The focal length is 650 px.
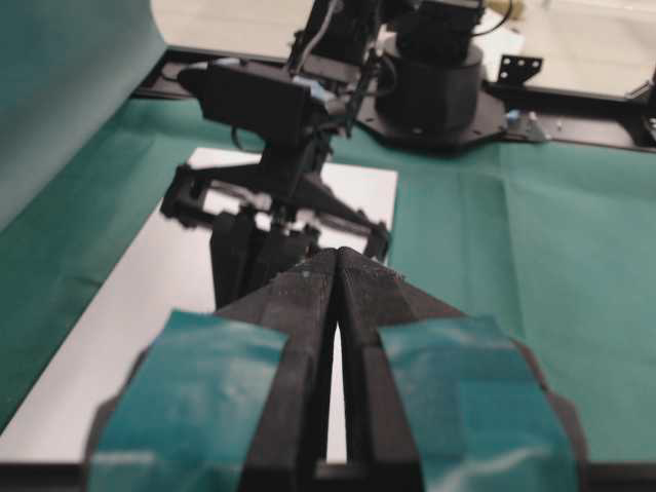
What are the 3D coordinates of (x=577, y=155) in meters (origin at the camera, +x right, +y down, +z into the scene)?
(0.288, -0.105, 0.758)

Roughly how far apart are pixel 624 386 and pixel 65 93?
1.915 feet

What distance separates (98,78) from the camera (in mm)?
741

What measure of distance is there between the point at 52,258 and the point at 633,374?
1.478 feet

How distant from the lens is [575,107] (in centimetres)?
91.4

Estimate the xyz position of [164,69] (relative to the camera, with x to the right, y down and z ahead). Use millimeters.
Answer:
(-233, -252, 927)

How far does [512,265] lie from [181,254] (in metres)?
0.282

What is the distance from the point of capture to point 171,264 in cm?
52.9

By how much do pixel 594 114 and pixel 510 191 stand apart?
310mm

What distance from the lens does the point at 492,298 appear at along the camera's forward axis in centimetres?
52.2

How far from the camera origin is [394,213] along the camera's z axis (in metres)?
0.625

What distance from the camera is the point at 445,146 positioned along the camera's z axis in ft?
2.410

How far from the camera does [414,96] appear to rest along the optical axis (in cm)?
74.5

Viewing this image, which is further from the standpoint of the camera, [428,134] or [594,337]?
[428,134]

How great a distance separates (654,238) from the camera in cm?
62.0

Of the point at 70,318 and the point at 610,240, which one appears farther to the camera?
the point at 610,240

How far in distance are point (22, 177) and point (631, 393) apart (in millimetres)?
530

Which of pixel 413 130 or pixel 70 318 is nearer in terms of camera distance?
pixel 70 318

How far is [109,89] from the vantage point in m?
0.764

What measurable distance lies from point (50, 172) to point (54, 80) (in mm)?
99

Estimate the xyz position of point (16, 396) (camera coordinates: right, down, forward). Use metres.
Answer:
(-0.194, 0.094, 0.402)
